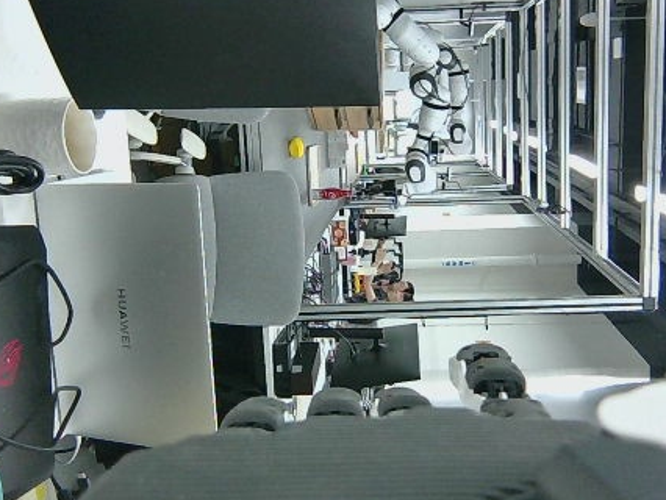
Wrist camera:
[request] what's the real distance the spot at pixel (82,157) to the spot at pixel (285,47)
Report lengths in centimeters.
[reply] Approx. 27.6 cm
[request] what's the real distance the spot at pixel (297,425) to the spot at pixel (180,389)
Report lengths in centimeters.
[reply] Approx. 75.9 cm
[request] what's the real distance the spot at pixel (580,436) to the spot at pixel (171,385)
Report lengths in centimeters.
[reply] Approx. 78.4 cm
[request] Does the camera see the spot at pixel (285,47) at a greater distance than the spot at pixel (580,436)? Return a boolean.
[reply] True
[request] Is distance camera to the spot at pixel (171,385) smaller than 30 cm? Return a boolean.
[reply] False
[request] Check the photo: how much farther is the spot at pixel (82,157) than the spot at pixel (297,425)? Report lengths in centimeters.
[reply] Approx. 69.4 cm
